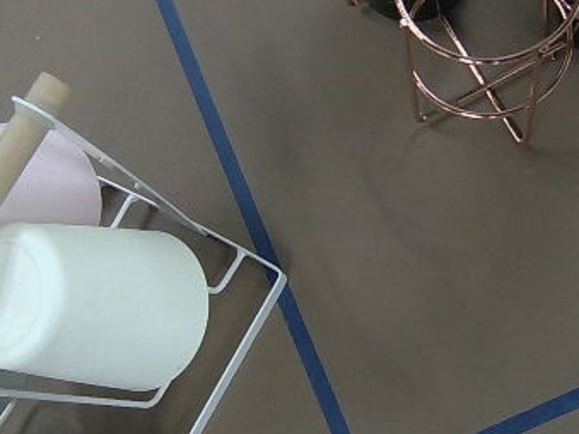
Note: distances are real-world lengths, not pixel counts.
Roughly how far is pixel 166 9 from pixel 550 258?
0.947ft

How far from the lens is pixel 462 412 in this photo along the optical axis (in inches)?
16.46

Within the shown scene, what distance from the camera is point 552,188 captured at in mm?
441

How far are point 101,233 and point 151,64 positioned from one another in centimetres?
19.8

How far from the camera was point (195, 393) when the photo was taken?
1.488 ft

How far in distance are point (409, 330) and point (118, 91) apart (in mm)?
238

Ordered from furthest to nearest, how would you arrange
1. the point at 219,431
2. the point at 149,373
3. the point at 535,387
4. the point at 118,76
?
the point at 118,76
the point at 219,431
the point at 535,387
the point at 149,373

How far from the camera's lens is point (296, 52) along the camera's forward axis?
500 mm

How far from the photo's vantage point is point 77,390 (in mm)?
469

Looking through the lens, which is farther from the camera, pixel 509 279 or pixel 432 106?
pixel 432 106

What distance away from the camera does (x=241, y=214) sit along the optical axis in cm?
47.8

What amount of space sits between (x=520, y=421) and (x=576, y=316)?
0.213ft

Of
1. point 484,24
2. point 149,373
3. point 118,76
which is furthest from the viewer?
point 118,76

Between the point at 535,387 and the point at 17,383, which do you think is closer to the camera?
the point at 17,383

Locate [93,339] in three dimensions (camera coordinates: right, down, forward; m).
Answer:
(-0.079, 0.050, 0.328)

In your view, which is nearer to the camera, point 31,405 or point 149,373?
point 149,373

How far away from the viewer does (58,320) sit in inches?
12.46

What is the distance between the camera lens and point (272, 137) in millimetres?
488

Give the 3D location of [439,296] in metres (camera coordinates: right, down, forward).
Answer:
(0.084, 0.045, 0.438)

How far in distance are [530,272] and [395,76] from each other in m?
0.144

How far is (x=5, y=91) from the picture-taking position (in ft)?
1.763

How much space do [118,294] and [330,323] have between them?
0.150 metres

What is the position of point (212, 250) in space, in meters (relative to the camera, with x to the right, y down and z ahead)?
(-0.045, 0.020, 0.475)
